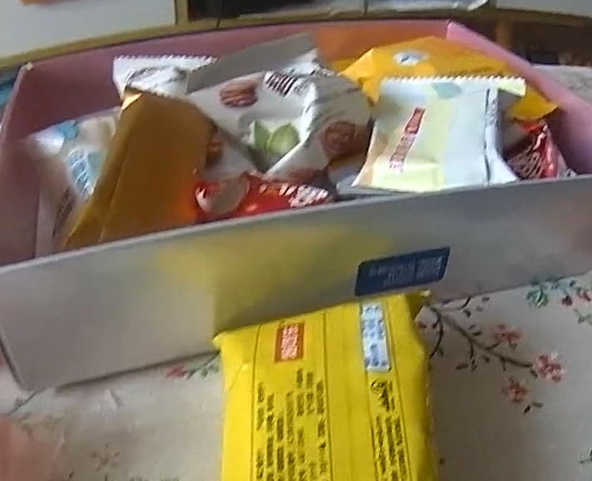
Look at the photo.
Distance from camera to the yellow packet at (330, 434): does it exceed 90 millimeters? Return a boolean. If it isn't there, say "n/a".

True

Can you tell me which is farther away, point (172, 403) or point (67, 27)?

Point (67, 27)

